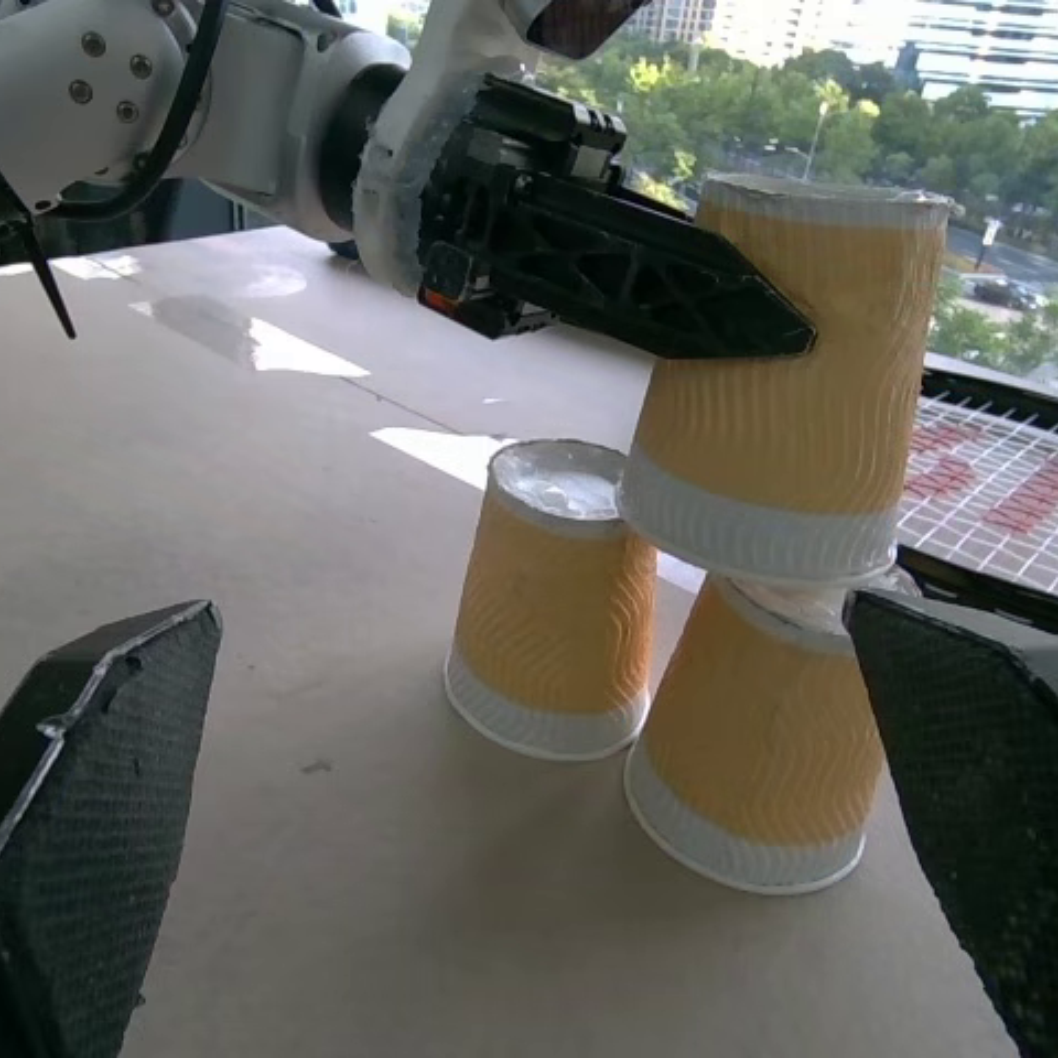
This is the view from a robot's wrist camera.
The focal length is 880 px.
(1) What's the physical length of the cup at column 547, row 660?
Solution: Roughly 10.2 cm.
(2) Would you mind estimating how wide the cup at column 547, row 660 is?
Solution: That'd be about 6.0 cm.
